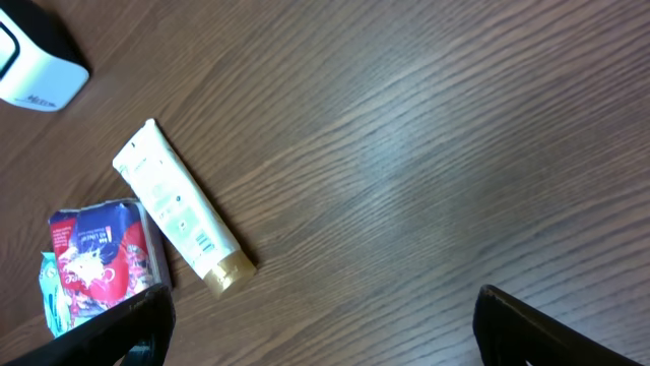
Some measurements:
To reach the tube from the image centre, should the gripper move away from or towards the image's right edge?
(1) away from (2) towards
1

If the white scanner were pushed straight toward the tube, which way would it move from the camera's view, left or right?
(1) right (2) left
1

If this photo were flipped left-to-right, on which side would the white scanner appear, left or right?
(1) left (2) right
2

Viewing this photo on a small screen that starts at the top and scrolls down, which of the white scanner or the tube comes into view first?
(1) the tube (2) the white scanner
2

